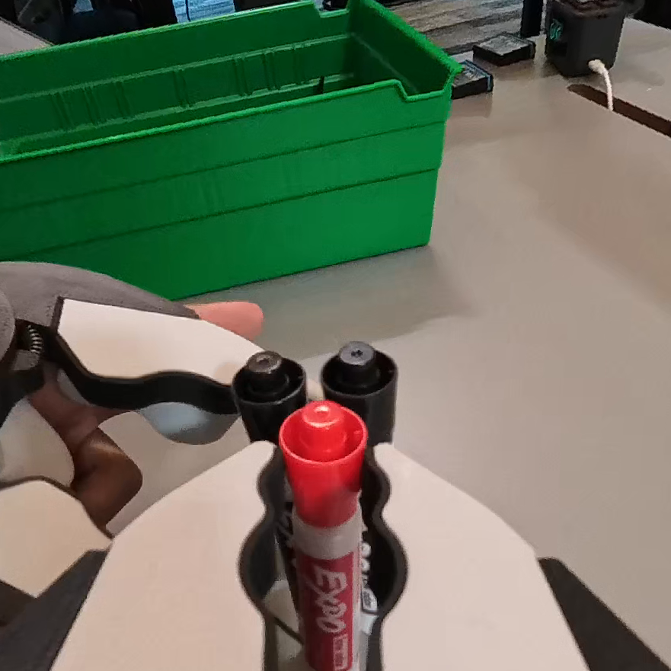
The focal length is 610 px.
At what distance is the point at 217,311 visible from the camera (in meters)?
0.239

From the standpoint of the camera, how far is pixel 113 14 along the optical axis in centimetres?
222.7

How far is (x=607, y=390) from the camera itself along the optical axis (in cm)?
30.4

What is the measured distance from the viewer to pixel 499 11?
12.418ft

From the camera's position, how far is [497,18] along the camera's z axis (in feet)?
12.039

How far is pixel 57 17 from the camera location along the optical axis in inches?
90.24
